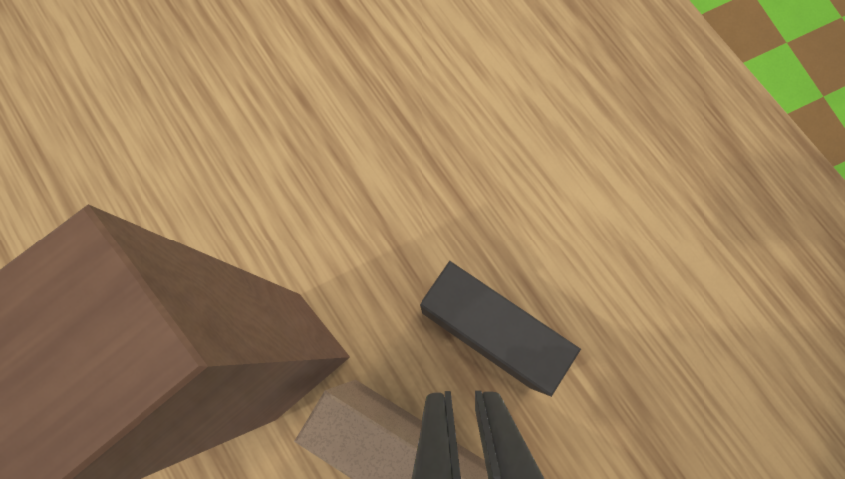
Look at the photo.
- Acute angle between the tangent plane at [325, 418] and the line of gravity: 90 deg
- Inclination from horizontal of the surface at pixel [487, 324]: 0 deg
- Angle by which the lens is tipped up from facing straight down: 12 deg
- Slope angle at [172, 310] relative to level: 89 deg
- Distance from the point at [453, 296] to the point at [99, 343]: 12.1 centimeters
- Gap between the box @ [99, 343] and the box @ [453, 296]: 3.5 centimeters
